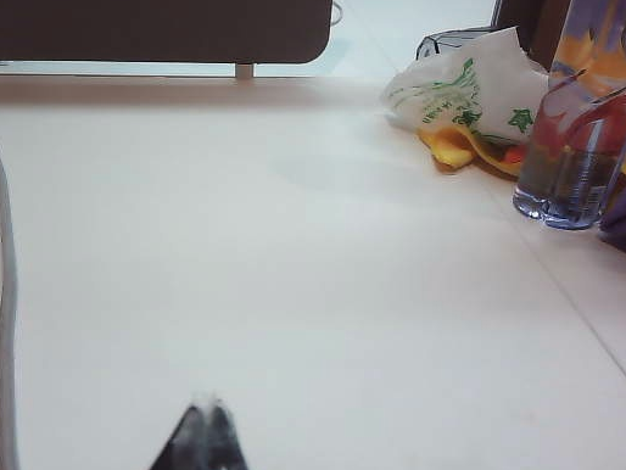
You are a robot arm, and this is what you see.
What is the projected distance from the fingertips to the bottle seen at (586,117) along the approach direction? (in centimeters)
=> 29.3 centimeters
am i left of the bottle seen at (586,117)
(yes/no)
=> Yes
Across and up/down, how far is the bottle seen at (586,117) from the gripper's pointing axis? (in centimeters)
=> Right: 22.7 centimeters and down: 6.6 centimeters
